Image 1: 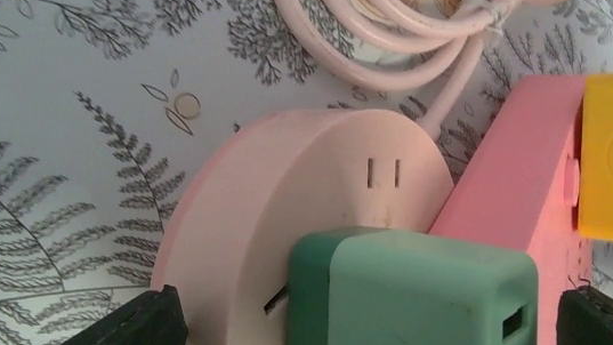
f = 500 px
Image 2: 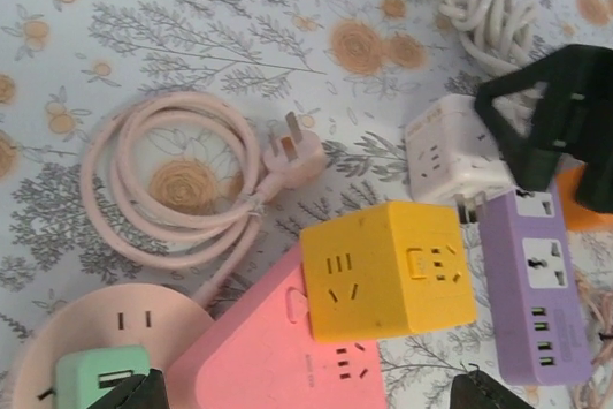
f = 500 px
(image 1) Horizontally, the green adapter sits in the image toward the right.
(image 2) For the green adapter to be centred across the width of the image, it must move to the right.
